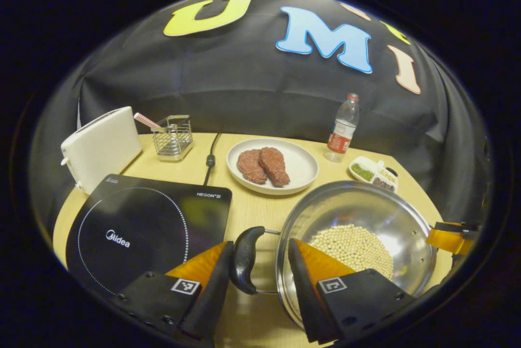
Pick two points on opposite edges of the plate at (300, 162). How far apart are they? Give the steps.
Physical span ≈ 21.5 cm
Edges: (227, 163), (318, 169)
Apparent span = sqrt((318 - 227)^2 + (169 - 163)^2) = 91 px
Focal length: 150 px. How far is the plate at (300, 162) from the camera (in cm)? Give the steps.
Depth = focal length * physical span / apparent span = 150 * 21.5 / 91 = 35.4 cm
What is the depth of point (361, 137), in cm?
51.7
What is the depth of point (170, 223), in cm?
16.5
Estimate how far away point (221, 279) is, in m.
0.086
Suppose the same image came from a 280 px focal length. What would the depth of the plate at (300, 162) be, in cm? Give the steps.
Depth = focal length * physical span / apparent span = 280 * 21.5 / 91 = 66.2 cm
